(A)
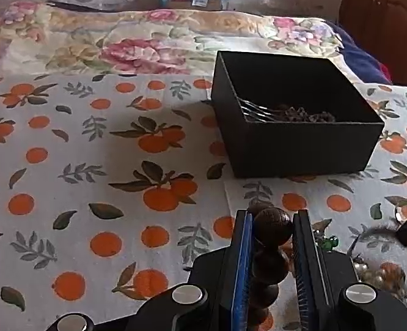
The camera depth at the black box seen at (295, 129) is 11.1 inches.
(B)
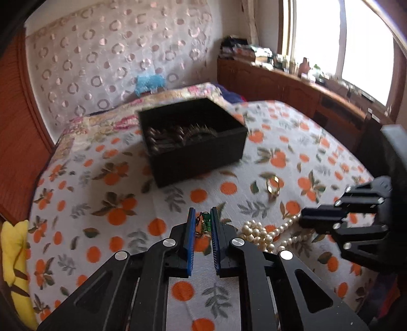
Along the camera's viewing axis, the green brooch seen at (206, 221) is 5.0 inches out.
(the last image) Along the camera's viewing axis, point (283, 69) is 50.2 inches out.
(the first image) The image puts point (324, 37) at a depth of 54.8 inches.
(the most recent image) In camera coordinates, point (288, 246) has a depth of 5.5 inches.
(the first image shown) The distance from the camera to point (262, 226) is 4.7 inches.
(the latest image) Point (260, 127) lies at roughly 11.7 inches from the camera.
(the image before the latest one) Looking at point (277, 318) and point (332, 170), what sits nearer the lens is point (277, 318).
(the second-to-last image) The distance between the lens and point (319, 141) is 11.6 inches.
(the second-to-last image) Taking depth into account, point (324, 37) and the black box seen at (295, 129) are 50.4 inches apart.
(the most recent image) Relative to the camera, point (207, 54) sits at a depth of 65.4 inches.
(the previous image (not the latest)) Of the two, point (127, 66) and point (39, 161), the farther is point (127, 66).
